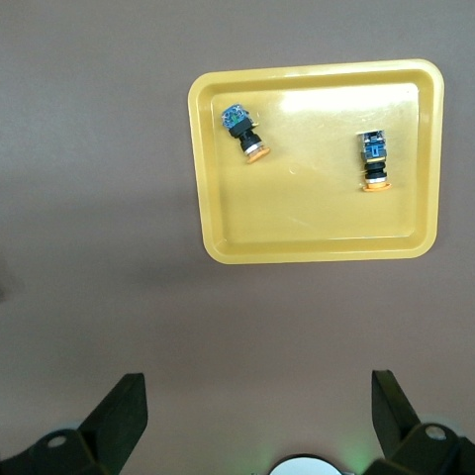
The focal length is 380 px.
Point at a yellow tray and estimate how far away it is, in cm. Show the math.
Pixel: (292, 207)
Opposite edges: (196, 171), (439, 156)
Span in the image = sqrt((439 - 196)^2 + (171 - 156)^2) = 243 px
Physical span ≈ 32.8 cm
Depth = focal length * physical span / span in the image = 380 * 32.8 / 243 = 51.3 cm
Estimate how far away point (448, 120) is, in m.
0.516
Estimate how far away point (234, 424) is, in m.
0.672
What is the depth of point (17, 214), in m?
0.593
